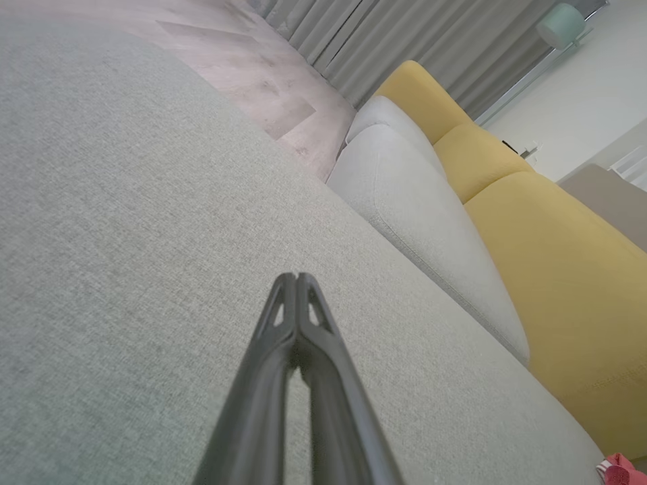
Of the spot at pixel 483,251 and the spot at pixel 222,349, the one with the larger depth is the spot at pixel 483,251.
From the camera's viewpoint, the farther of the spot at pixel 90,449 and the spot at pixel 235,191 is the spot at pixel 235,191.
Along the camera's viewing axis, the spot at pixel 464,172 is 1881 mm out.
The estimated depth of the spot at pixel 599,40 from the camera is 2485 mm.
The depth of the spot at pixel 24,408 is 95 mm.
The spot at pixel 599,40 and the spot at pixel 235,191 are 3350 mm apart.
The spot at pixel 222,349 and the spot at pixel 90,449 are 68 mm apart.
